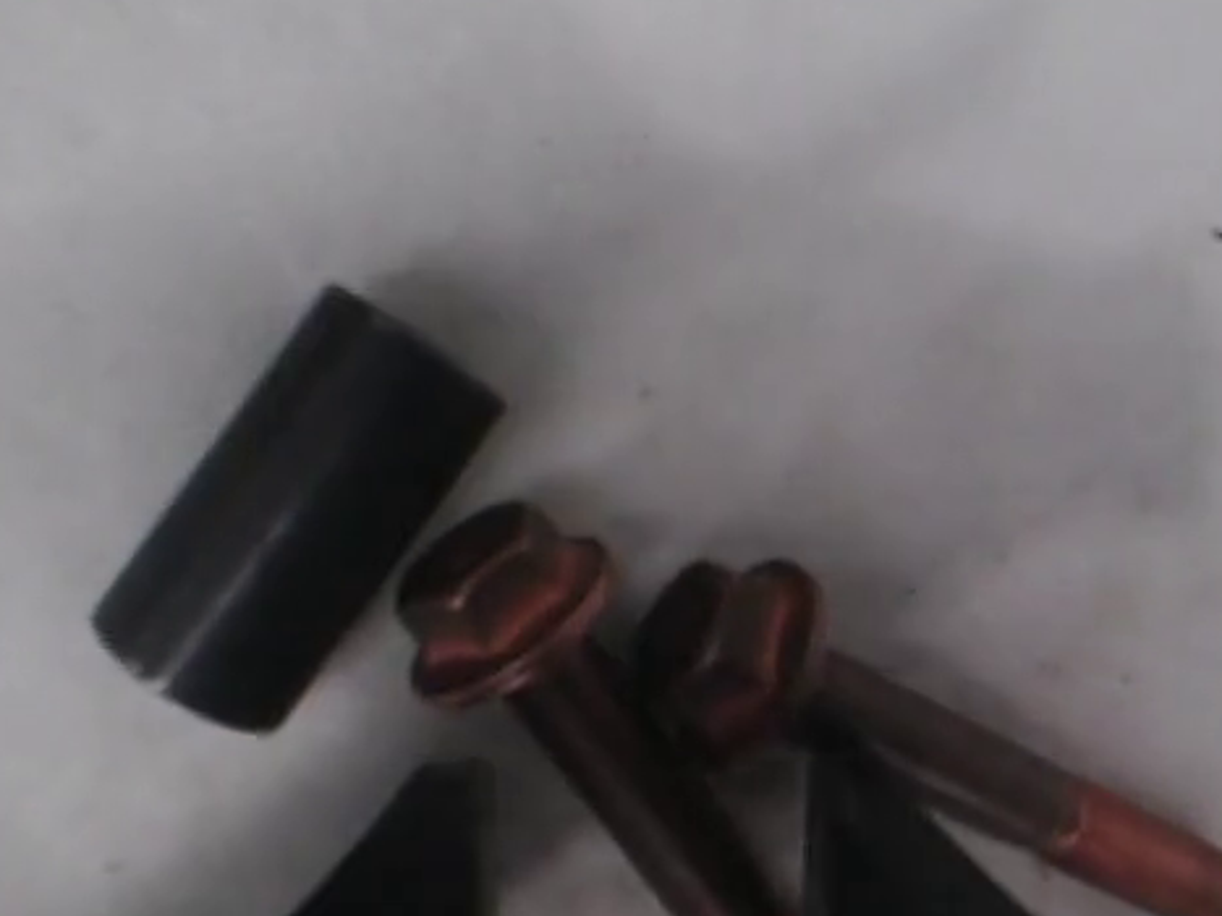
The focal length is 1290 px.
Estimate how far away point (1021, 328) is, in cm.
13.0
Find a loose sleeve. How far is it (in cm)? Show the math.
Pixel: (294, 543)
Endpoints: (168, 695), (422, 340)
Apparent size = √((422 - 168)² + (695 - 340)²) = 437 px
Actual size ≈ 3.3 cm
Distance = focal length · actual size / apparent size = 1290 · 3.3 / 437 = 9.7 cm
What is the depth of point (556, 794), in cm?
12.7
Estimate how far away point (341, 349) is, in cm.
10.0
